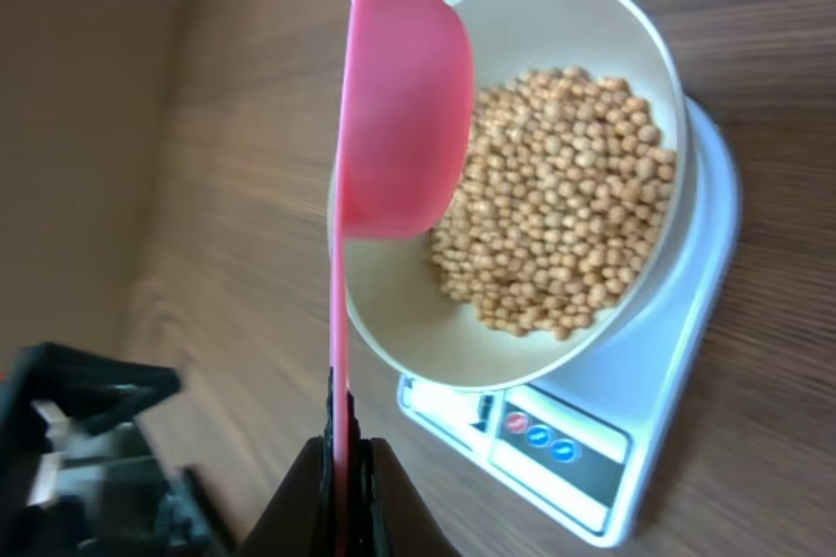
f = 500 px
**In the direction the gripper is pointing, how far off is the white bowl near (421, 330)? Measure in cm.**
around 14.7 centimetres

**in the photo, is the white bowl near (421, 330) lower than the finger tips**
no

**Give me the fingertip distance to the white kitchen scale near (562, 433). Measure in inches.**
around 7.5 inches

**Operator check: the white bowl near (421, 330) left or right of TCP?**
right

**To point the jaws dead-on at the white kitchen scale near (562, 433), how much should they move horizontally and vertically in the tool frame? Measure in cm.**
right: 10.5 centimetres, down: 10.1 centimetres

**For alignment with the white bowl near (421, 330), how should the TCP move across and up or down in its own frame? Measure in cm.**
right: 3.5 centimetres, down: 5.8 centimetres

